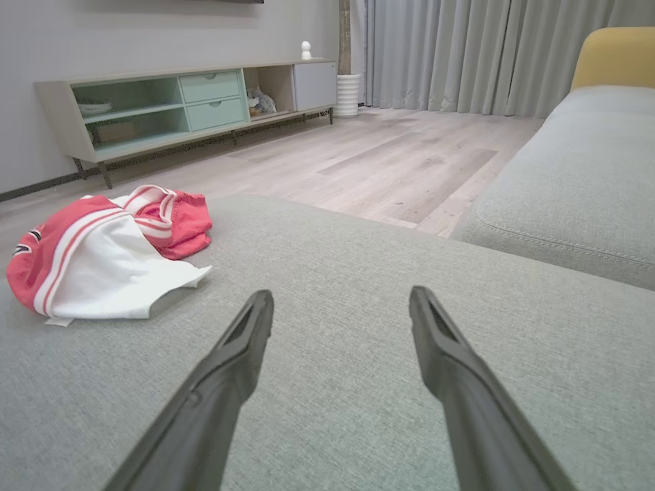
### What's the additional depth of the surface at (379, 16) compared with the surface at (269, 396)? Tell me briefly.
The surface at (379, 16) sits 11.1 ft further back.

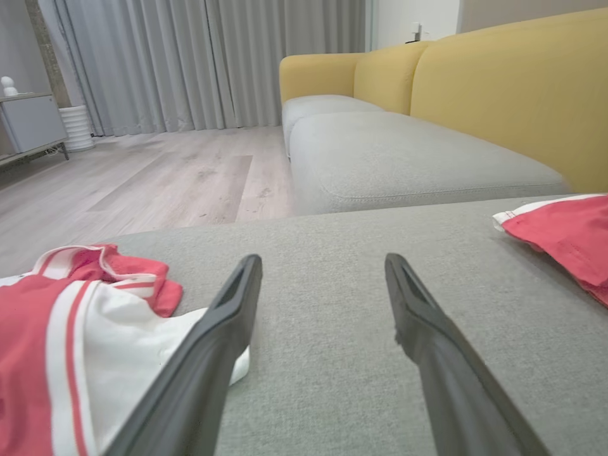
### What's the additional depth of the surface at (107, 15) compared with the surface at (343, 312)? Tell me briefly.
The surface at (107, 15) sits 9.4 ft further back.

